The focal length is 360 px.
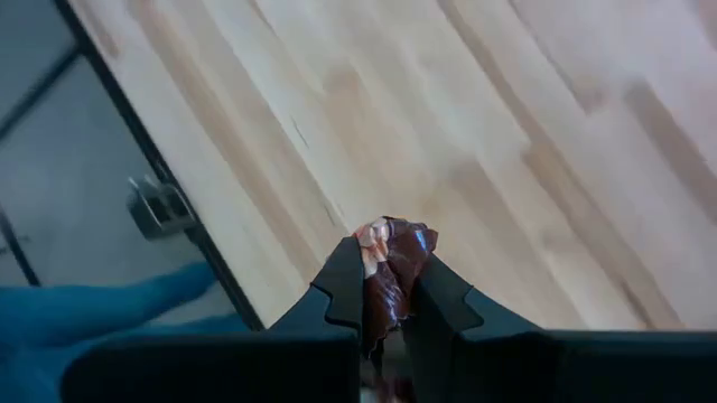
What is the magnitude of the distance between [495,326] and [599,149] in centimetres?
28.1

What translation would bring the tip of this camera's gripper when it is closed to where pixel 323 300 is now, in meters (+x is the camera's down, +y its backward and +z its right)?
(0.001, 0.039, -0.017)

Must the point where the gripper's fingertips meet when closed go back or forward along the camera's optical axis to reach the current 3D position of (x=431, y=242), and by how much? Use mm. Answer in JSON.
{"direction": "back", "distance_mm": 19}

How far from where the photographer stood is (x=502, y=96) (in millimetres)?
297

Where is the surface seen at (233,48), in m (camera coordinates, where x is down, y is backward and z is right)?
(-0.151, -0.365, -0.124)

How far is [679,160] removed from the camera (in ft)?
0.874

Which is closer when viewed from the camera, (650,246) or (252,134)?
(650,246)

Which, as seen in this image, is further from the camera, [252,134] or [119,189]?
[119,189]

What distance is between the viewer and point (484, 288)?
0.319 metres

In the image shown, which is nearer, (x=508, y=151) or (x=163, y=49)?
(x=508, y=151)

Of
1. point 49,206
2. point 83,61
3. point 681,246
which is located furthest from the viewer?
point 49,206

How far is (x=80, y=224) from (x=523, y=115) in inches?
78.02

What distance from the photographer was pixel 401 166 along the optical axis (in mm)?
328

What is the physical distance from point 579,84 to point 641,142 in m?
0.063

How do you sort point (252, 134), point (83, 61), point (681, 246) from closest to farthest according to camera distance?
point (681, 246)
point (252, 134)
point (83, 61)

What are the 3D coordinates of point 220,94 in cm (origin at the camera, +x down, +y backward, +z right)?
(-10.8, -37.5, -14.1)

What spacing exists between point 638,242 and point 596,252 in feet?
0.096

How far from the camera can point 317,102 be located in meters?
0.345

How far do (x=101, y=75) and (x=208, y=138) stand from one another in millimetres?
164

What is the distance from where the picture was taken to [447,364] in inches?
2.56

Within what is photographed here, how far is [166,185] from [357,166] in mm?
212

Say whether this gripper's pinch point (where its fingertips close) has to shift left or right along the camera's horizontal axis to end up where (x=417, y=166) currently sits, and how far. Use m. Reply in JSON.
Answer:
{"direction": "right", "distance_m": 0.043}

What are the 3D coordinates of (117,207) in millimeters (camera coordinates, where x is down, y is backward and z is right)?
(36, -1579, -1045)

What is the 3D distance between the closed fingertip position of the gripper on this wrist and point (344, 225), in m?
0.243

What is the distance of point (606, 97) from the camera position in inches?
10.84

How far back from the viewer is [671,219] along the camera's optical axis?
272 millimetres

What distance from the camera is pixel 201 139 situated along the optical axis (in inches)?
15.30
